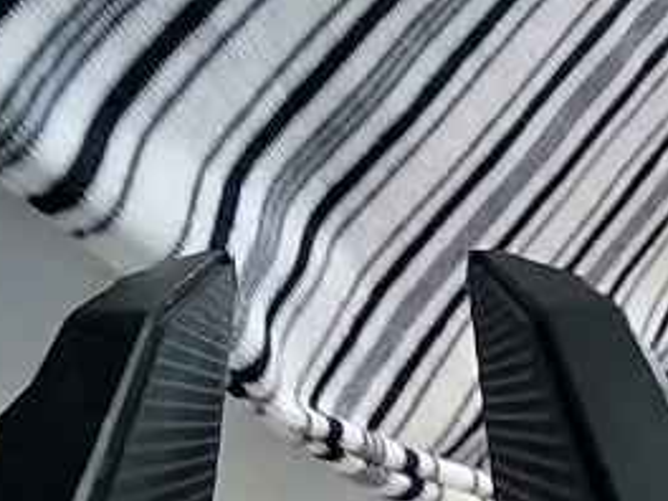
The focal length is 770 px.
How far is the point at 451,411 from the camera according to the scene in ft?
0.50

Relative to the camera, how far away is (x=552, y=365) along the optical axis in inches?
2.66

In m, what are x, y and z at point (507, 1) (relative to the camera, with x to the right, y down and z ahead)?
(0.031, -0.044, 0.133)

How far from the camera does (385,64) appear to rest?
12.3 centimetres

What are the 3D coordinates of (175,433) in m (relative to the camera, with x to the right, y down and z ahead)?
(-0.015, 0.018, 0.075)

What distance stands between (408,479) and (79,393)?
89mm

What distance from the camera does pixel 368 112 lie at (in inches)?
4.88

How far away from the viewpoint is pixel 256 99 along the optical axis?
0.11 m

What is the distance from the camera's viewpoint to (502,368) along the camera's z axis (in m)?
0.08

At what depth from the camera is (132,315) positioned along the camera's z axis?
75mm

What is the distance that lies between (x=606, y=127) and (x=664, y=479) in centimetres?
11.4

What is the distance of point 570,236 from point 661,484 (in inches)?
4.30

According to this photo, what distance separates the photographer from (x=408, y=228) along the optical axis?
13.6 cm

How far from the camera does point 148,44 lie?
99 mm

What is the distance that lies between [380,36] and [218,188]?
3.6 cm

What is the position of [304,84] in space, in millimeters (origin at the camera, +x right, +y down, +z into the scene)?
(-4, -25, 116)
